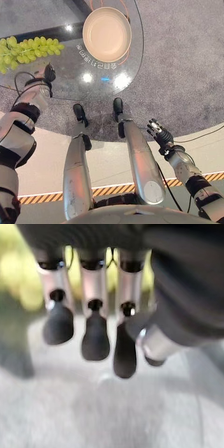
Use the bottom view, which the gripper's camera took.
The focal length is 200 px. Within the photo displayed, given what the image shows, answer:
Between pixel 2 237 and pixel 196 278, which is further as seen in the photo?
pixel 2 237

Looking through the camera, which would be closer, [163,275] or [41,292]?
[163,275]

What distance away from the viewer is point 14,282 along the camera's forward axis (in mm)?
166

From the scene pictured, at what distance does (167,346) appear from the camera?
0.288 feet

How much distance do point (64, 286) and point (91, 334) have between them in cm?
3.4

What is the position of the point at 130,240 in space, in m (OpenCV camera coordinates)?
(0.007, -0.035, 0.078)

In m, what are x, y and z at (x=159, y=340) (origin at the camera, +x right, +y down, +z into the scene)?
(0.021, 0.002, 0.088)

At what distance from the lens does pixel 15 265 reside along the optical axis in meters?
0.161

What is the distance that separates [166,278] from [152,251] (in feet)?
0.036

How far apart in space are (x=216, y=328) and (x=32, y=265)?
5.80 inches

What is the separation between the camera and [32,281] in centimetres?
16.7

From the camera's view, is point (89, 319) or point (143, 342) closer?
point (143, 342)

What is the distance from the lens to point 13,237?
16.1 centimetres

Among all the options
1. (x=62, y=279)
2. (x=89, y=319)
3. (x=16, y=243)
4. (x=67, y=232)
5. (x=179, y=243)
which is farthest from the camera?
(x=16, y=243)

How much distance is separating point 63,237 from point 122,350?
0.066 metres

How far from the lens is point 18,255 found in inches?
6.40

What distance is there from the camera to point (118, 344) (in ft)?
0.402

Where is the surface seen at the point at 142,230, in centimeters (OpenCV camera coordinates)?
(0.9, -3.1, 6.2)

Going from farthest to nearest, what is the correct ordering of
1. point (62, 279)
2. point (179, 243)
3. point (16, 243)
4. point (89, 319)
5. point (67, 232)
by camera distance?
point (16, 243) > point (89, 319) > point (62, 279) > point (67, 232) > point (179, 243)

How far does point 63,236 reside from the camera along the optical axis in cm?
8.3

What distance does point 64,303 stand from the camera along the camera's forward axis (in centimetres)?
12.0
